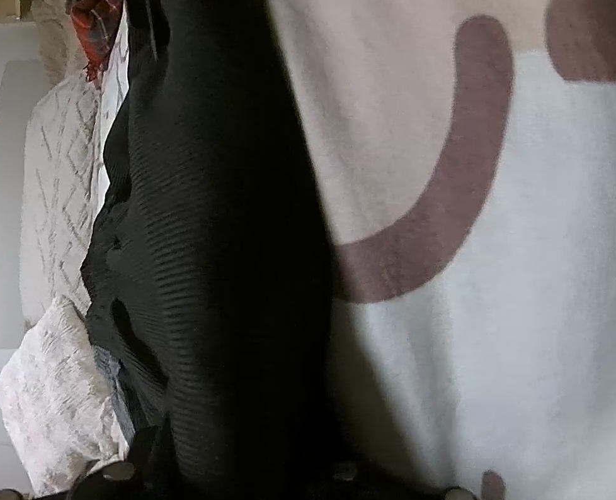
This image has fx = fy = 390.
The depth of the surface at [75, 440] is 555 millimetres.
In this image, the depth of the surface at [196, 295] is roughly 77 millimetres.
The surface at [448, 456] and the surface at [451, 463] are 2 millimetres apart.
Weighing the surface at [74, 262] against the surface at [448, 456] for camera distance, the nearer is the surface at [448, 456].
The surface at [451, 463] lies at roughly 72 millimetres from the camera.
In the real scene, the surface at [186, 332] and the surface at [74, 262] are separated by 811 millimetres, point to point.
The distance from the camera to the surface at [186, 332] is 77 millimetres.
